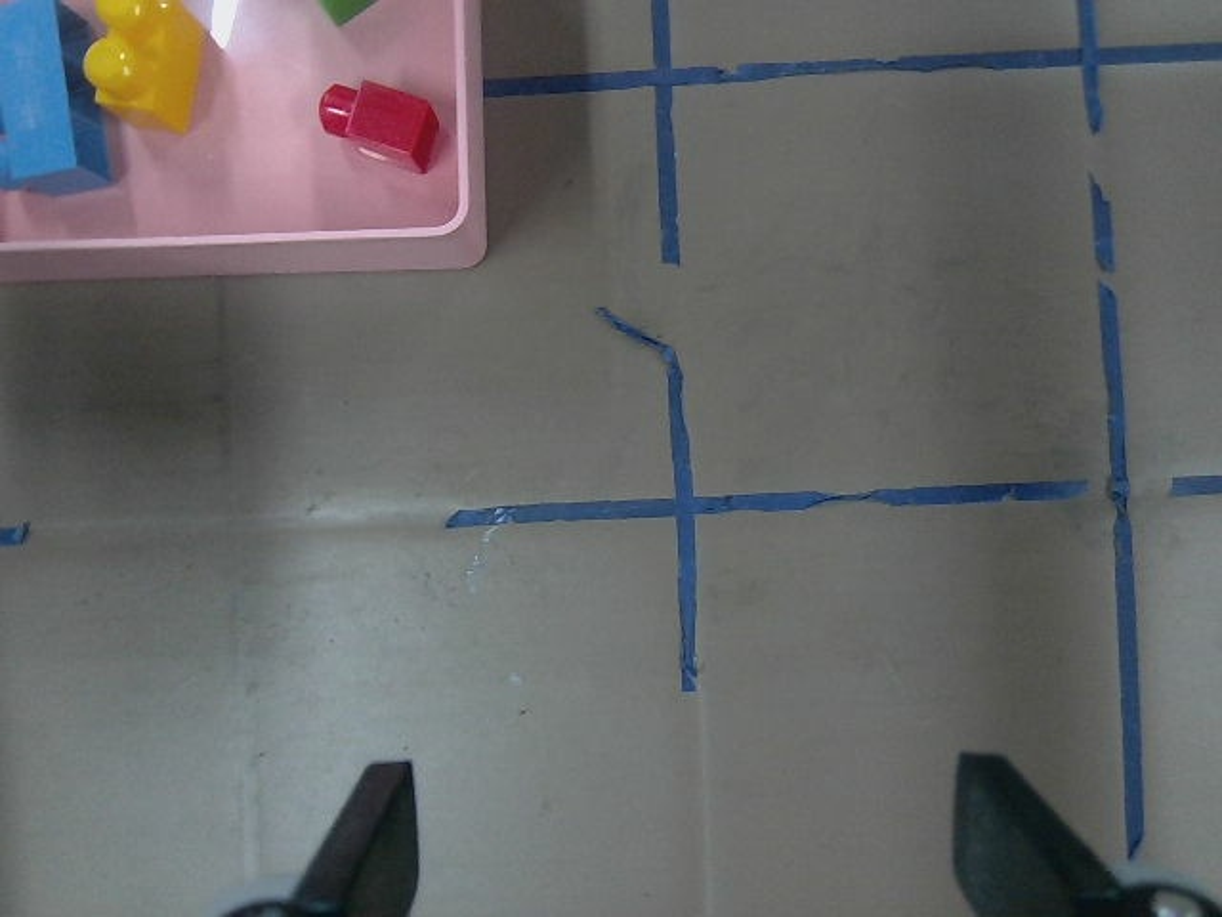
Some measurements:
> I need the length of the red block at (388, 123). Measure in centimeters. Write numbers in words.
six centimetres
